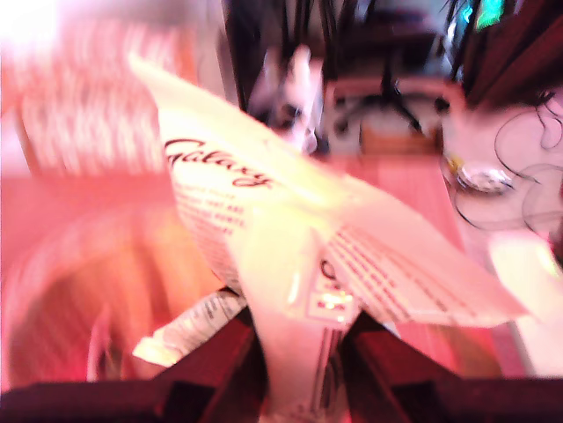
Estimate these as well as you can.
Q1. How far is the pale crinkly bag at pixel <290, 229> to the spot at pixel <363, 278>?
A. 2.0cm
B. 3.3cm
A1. A

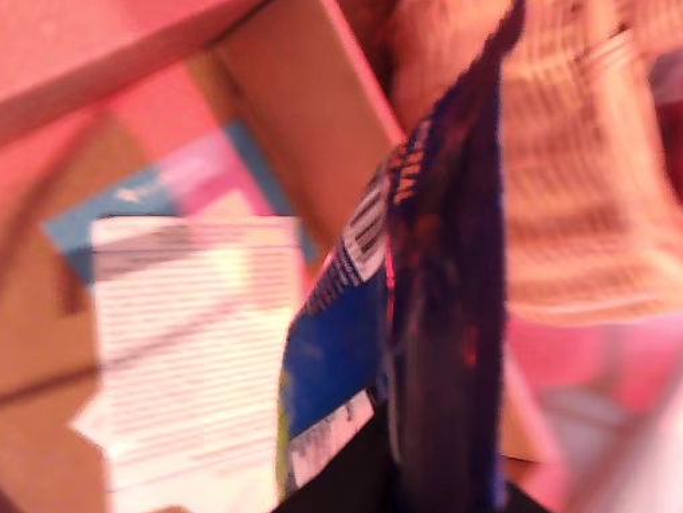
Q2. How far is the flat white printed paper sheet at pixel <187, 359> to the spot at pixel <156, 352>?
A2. 1.1cm.

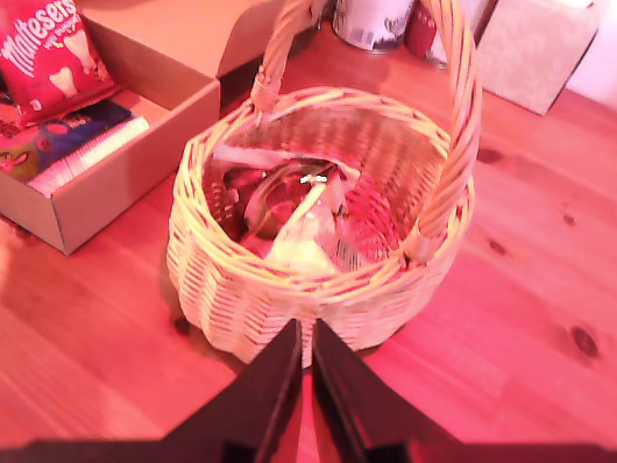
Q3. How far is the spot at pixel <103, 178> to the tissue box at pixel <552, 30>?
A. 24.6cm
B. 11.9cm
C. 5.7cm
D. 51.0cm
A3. D

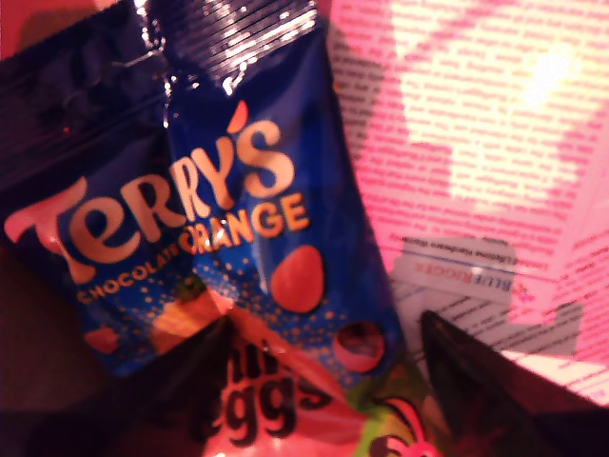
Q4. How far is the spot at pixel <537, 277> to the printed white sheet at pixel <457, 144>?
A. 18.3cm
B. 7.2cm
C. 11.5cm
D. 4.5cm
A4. D

